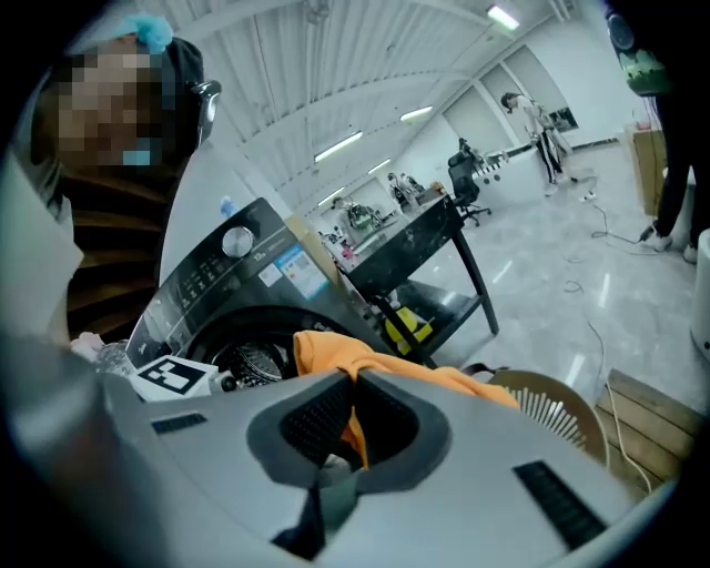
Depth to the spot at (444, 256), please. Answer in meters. 2.15 metres.
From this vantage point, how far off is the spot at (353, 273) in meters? 0.54 metres.
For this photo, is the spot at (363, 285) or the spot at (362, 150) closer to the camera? The spot at (363, 285).
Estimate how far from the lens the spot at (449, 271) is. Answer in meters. 1.80 metres.
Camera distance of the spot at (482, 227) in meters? 1.99 metres.
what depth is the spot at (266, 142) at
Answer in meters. 1.85 metres.
